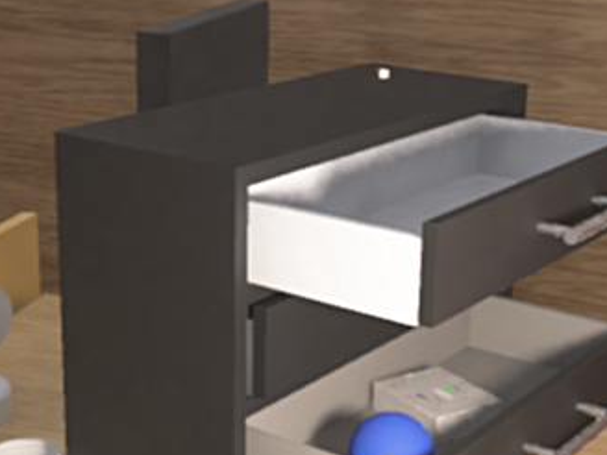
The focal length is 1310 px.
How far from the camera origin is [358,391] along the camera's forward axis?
115.3 centimetres

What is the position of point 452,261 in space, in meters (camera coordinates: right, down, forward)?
(0.099, 0.023, 0.866)

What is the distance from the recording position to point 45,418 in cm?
137.9

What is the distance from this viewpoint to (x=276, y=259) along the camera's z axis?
92.9 centimetres

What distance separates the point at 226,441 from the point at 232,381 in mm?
49

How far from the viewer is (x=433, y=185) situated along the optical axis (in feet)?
3.945

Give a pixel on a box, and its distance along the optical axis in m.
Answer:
(437, 402), 1.116 m

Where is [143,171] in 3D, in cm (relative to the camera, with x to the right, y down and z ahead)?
(-11.7, -4.1, 95.5)

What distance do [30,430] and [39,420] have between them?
0.077ft

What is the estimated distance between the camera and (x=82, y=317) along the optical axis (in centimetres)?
102.9

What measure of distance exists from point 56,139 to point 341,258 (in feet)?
0.840

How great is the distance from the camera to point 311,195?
3.418 feet

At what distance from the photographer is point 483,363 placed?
4.173ft

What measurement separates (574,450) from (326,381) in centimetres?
21.8

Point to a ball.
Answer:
[391,444]

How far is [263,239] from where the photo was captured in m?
0.932
